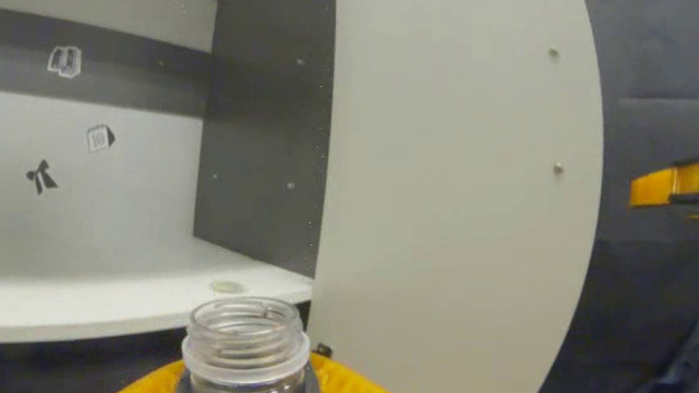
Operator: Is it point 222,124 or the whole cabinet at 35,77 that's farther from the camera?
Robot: Point 222,124
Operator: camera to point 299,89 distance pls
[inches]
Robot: 17.6 in
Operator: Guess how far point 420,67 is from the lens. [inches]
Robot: 13.7 in
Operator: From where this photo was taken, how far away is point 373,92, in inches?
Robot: 15.0 in
